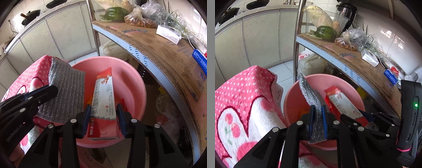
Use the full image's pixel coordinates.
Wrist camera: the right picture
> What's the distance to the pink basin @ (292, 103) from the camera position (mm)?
I'd say 209 millimeters.
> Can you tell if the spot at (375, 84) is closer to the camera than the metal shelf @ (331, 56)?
Yes.
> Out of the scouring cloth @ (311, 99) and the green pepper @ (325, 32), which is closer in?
The scouring cloth is closer to the camera.
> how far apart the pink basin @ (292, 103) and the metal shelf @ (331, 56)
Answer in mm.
About 212 millimeters apart.
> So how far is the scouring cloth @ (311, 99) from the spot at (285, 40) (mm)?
Approximately 925 millimeters.
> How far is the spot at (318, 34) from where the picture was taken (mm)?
Around 321 millimeters.
